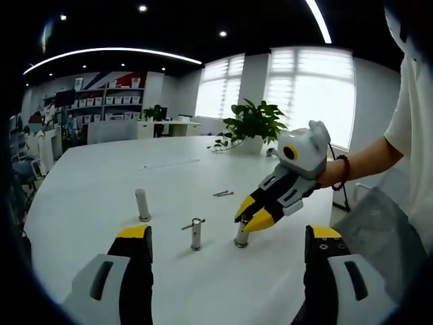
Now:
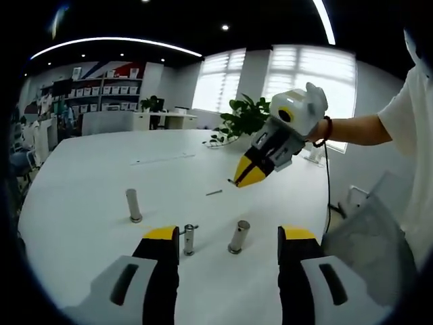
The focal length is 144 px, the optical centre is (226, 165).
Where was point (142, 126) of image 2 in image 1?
[146, 134]
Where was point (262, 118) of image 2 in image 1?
[264, 121]
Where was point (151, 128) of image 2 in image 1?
[155, 136]
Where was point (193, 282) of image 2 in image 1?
[200, 275]
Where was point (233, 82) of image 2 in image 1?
[234, 88]
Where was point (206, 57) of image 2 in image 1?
[206, 64]
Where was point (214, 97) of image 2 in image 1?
[216, 103]
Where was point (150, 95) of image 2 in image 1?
[153, 104]
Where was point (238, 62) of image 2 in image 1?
[238, 68]
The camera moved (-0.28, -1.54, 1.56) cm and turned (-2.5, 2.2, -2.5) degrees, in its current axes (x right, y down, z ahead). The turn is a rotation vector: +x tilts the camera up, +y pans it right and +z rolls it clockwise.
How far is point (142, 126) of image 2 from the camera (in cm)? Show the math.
Same point in image 1: (146, 134)
Lens distortion: too large to triangulate
Depth: about 246.7 cm
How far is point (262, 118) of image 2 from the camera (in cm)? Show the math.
Same point in image 1: (264, 121)
Lens distortion: small
With the camera's turn undone = (264, 121) rotated by (2.5, -2.2, 2.5) degrees = (261, 116)
Parallax in y = 116 - 118 = -2 px, too small to triangulate
Depth: about 80.5 cm
